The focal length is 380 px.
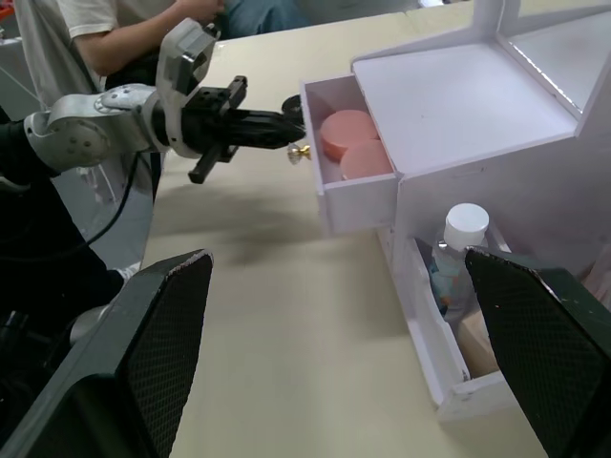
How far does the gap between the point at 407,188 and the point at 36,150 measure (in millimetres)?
358

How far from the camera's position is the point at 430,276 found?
0.904ft

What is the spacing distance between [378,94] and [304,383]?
24.5 centimetres

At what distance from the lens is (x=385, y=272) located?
0.348 metres

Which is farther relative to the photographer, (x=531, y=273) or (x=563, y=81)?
(x=563, y=81)

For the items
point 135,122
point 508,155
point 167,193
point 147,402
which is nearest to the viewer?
point 147,402

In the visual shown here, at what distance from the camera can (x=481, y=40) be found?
347mm

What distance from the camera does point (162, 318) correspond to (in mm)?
69

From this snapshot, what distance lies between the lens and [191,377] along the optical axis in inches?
3.26

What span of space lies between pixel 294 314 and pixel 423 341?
4.38 inches

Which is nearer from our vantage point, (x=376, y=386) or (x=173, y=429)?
(x=173, y=429)

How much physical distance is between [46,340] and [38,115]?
23.8 centimetres

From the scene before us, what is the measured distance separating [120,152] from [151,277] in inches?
14.25

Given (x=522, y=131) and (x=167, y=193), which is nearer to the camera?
(x=522, y=131)

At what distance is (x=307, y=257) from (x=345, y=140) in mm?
118

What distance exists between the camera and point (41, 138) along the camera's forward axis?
35.9 cm

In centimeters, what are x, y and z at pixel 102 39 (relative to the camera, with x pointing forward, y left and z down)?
(90.4, 50.3, -46.2)

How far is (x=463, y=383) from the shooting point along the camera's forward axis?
0.708ft

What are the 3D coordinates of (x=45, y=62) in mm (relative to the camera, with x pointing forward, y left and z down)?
(925, 659, -416)

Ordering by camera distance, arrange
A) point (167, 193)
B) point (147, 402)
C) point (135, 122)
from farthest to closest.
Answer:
point (167, 193) → point (135, 122) → point (147, 402)

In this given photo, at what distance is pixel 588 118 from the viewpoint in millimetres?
225

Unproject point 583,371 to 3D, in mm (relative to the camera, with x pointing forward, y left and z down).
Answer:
(62, -46, 24)

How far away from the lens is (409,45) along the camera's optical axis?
13.70 inches
